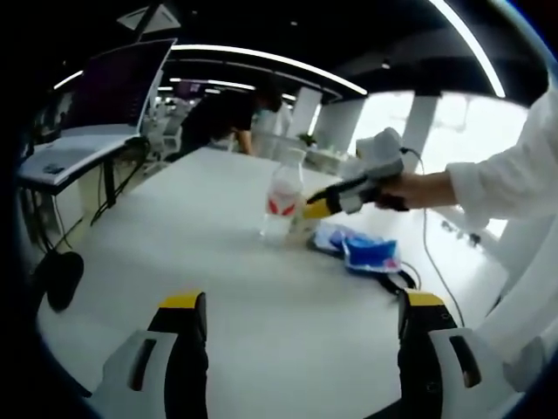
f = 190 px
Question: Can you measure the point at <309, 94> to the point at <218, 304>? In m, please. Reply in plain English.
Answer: Estimated: 6.038 m.

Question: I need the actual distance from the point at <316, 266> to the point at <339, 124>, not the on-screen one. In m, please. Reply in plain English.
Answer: ~5.382 m

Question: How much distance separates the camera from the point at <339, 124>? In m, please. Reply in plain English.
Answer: Depth: 4.822 m.

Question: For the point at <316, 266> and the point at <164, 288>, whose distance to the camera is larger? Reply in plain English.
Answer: the point at <316, 266>

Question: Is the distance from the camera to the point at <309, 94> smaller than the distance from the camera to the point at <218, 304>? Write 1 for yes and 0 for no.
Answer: 0

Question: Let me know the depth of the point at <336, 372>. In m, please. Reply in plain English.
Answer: Close to 0.151 m.

